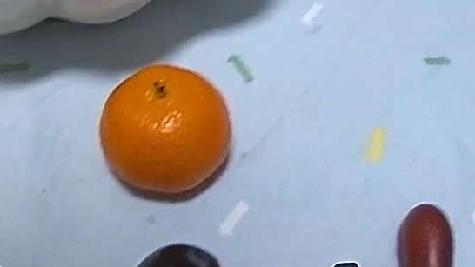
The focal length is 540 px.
Moving the mandarin at (164, 124) the least distance sideways to touch a side border, which border, right or left, would it touch?
Options: left | right
-> left
A curtain is raised over the photo from its bottom edge. Which of the red fruit at (425, 235) or the mandarin at (164, 124) gets covered first?
Options: the mandarin | the red fruit
-> the red fruit
If I put my fingers on the left side of the red fruit at (425, 235), from the camera's view, are they between the red fruit at (425, 235) and the mandarin at (164, 124)?
Options: no | yes
-> yes
On a centred gripper, which side is a bumper pad against the red fruit at (425, 235) least needed, right or left?
Options: left | right
-> left
If the photo were rotated 90 degrees clockwise, which would be further right: the mandarin at (164, 124) or the red fruit at (425, 235)?
Options: the mandarin | the red fruit
-> the mandarin
